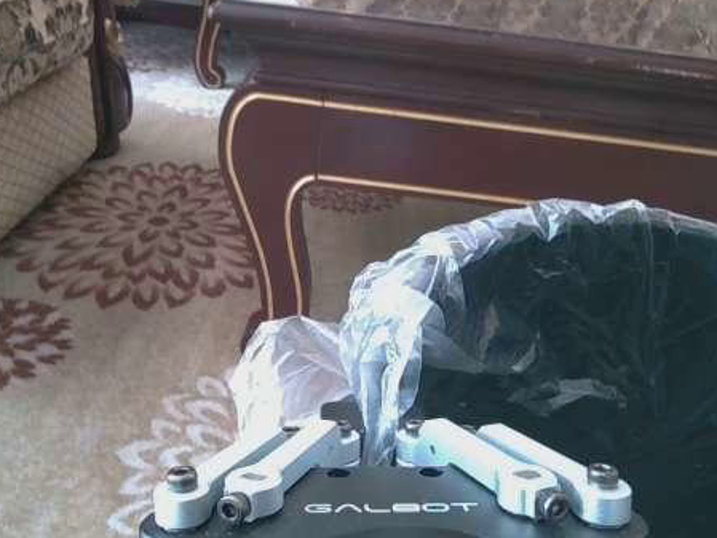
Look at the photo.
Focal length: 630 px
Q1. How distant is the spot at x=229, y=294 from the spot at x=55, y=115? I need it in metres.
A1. 0.46

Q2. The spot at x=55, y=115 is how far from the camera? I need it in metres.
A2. 1.10

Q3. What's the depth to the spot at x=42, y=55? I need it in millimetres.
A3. 938

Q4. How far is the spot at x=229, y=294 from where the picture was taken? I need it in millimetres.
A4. 1027

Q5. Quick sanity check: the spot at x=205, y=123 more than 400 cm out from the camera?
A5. no

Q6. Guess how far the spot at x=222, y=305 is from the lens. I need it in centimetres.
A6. 100

